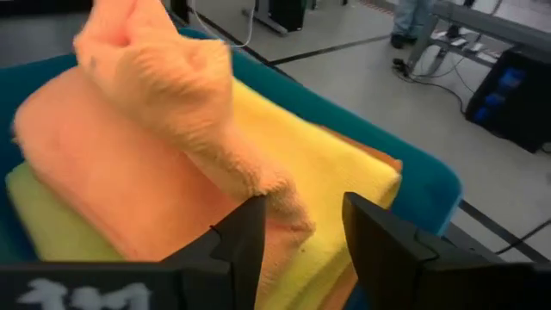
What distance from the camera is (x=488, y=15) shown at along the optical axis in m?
1.820

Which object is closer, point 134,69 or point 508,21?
point 134,69

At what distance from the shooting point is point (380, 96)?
79.69 inches

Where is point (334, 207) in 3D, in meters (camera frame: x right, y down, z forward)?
(0.028, 0.025, 0.140)

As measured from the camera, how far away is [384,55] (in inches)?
100.87

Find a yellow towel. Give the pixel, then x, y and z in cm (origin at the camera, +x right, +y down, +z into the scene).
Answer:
(327,176), at (2.7, 1.0, 15.2)

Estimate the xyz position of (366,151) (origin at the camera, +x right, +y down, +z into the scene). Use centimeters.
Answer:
(5.3, -0.4, 16.6)

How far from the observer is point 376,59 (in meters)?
2.483

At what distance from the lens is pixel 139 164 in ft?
0.461

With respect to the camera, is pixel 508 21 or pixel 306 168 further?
pixel 508 21

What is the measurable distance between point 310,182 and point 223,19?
9.864 feet

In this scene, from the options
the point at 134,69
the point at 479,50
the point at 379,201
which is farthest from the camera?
the point at 479,50

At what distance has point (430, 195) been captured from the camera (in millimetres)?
144

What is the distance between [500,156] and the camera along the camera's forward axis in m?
1.674

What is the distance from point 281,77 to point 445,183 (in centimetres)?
12.8

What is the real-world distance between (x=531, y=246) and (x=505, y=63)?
1.098 meters

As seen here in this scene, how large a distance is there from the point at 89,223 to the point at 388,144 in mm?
169

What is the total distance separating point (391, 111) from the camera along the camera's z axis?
1898 millimetres
